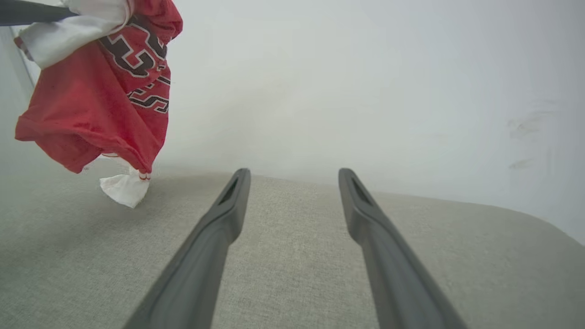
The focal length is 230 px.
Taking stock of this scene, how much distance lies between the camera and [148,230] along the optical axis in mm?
286

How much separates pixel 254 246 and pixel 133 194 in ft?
0.67

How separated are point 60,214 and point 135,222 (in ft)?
0.42

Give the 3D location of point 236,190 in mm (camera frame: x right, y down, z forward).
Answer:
(-23, 11, 92)

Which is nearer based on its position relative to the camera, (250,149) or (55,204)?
(55,204)

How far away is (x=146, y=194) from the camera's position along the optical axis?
0.36 meters

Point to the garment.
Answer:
(82, 114)

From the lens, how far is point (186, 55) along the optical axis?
54.4 cm

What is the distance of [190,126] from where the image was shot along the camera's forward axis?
0.62 meters

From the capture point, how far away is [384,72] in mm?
476

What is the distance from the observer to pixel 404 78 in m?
0.47

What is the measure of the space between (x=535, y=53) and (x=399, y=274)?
2.040 ft

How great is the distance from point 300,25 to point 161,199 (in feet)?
1.44

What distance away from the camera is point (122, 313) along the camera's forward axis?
19.2 cm

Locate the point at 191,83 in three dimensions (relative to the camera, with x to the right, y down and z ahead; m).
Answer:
(-0.258, -0.204, 0.570)

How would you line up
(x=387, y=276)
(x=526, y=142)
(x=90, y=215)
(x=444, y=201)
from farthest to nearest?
1. (x=526, y=142)
2. (x=444, y=201)
3. (x=90, y=215)
4. (x=387, y=276)

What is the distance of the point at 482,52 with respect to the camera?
428 millimetres
